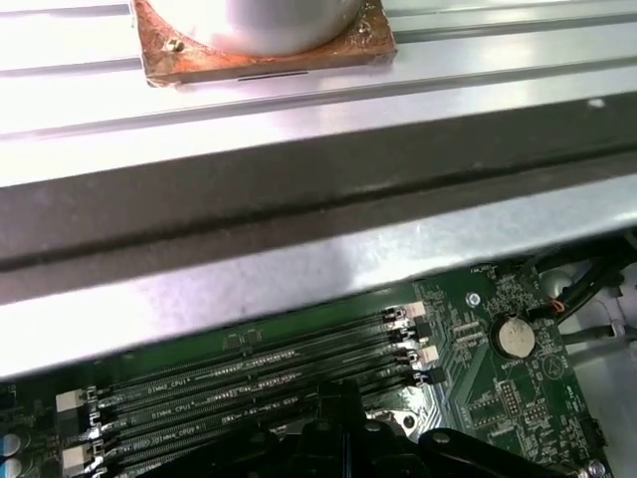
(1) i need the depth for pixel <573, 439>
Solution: 19.6 centimetres
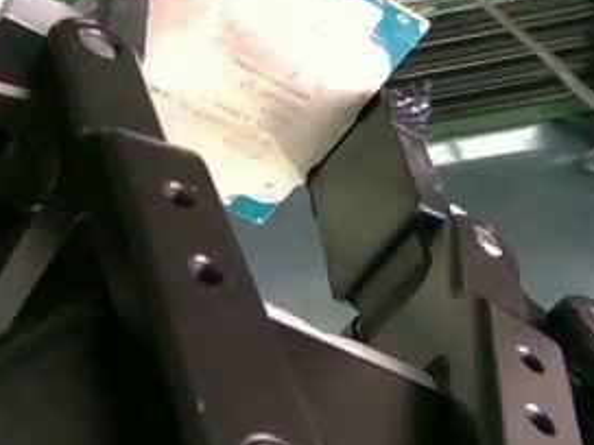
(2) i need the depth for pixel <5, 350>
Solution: 7.0 centimetres
